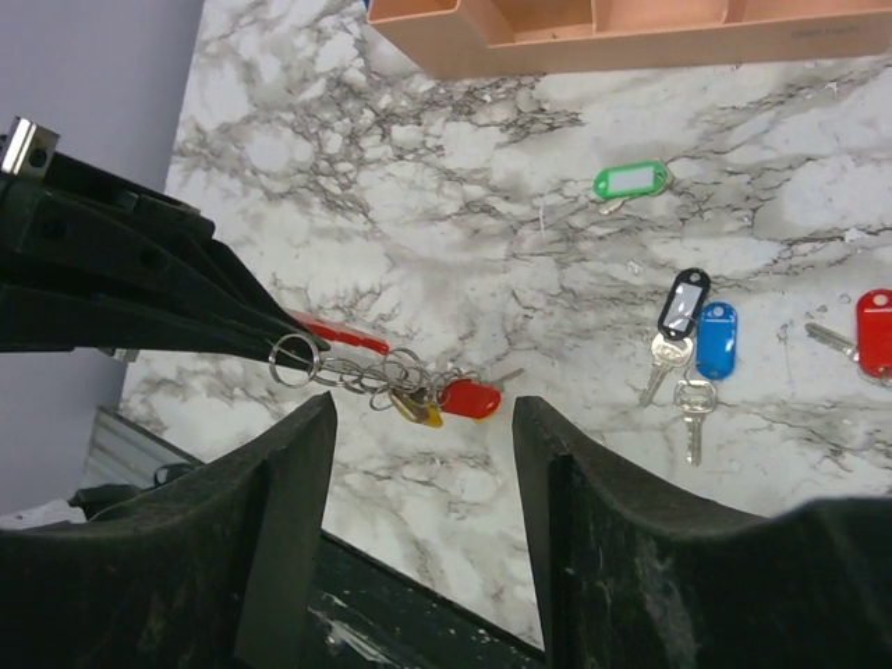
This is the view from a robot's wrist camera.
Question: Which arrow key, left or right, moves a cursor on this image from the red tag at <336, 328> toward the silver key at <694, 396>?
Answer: right

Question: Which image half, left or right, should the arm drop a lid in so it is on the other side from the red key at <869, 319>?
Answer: left

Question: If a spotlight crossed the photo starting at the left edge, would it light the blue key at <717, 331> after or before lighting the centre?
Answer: after

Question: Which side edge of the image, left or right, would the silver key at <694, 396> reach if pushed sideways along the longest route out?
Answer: left

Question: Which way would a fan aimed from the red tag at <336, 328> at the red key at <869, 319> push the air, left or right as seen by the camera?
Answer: right

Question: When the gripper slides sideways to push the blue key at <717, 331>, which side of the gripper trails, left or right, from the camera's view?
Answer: left

